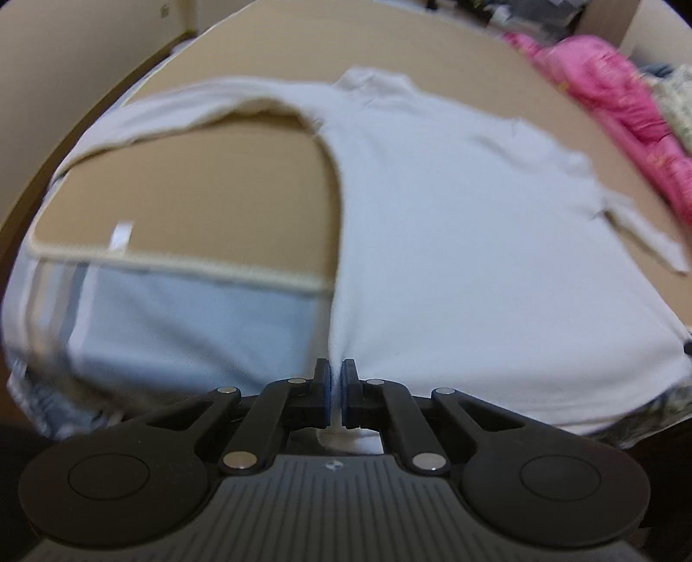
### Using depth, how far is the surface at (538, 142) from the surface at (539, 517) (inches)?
The direct distance between the surface at (538, 142) and the surface at (539, 517) works out to 20.8 inches.

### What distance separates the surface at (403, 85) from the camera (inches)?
In camera coordinates, the surface at (403, 85) has a depth of 15.4 inches.

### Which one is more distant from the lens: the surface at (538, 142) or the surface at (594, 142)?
For the surface at (538, 142) versus the surface at (594, 142), the deeper object is the surface at (594, 142).

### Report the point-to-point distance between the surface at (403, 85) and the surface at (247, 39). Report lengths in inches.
The surface at (403, 85) and the surface at (247, 39) sit about 14.1 inches from each other.

